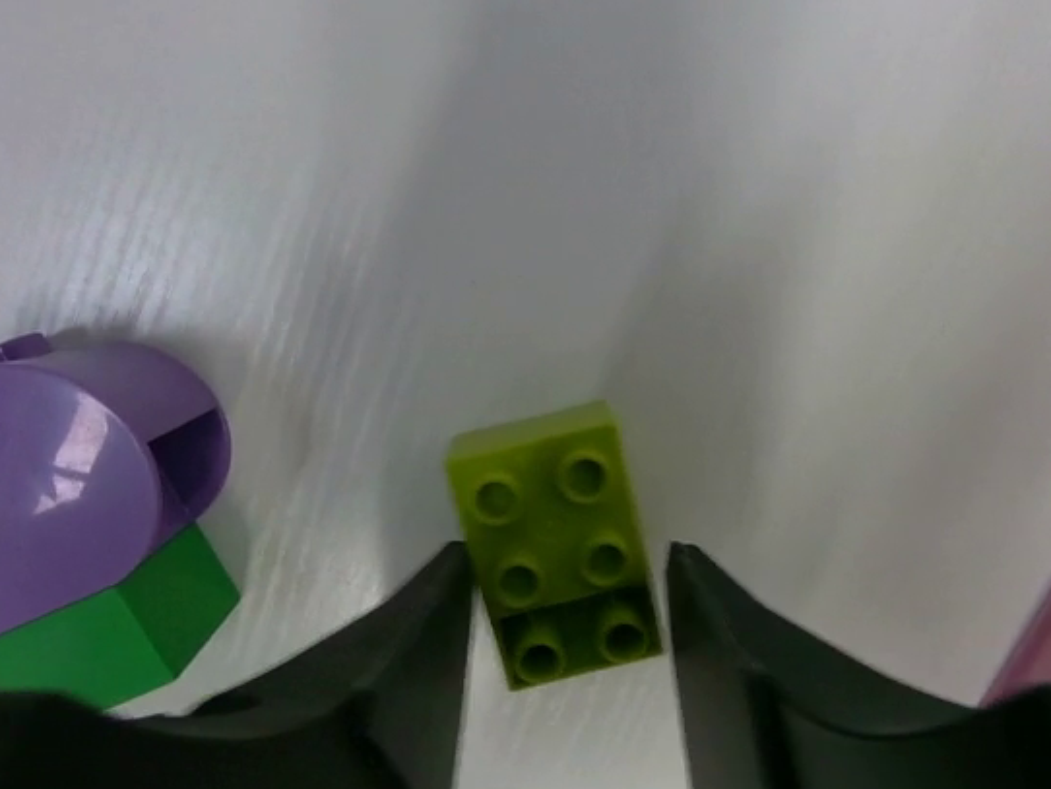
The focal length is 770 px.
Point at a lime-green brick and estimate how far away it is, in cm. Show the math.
Position in the image: (549, 532)
Edge pixels: (525, 421), (585, 671)
Size in pixels = √((585 − 525)² + (671 − 421)²) = 257 px
Actual size ≈ 4.7 cm
Distance = focal length × actual size ÷ size in pixels = 770 × 4.7 ÷ 257 = 14.1 cm
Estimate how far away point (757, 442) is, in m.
0.153
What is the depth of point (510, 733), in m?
0.165
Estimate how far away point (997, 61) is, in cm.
13.8
